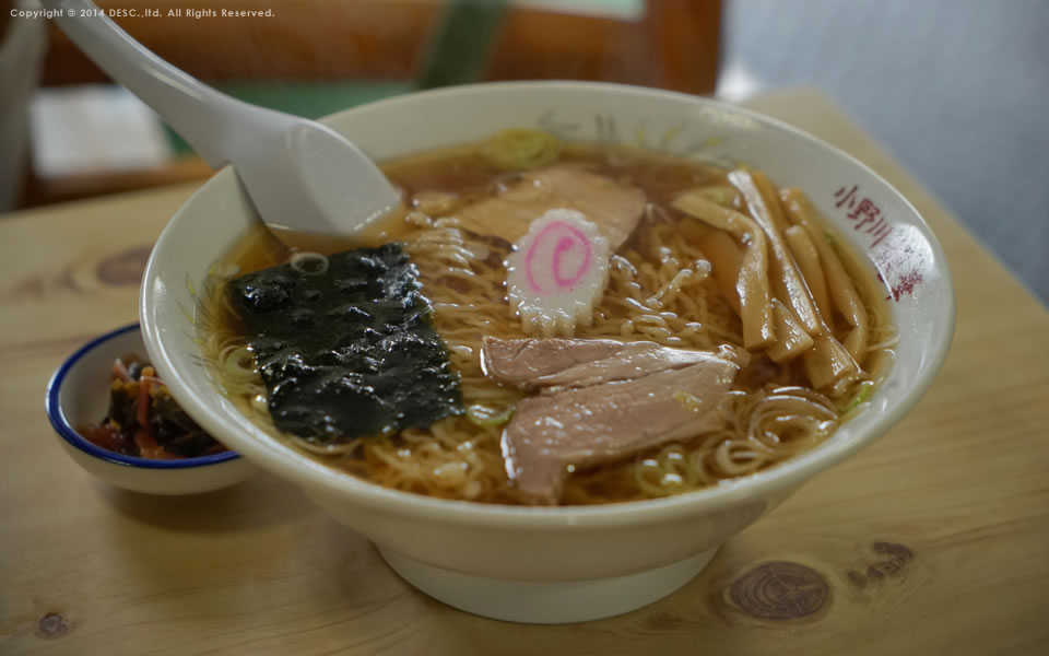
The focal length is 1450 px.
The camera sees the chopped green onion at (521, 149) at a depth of 48.8 cm.
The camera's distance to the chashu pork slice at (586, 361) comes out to 39.0 cm.
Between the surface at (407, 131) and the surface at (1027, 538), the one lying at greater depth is the surface at (407, 131).
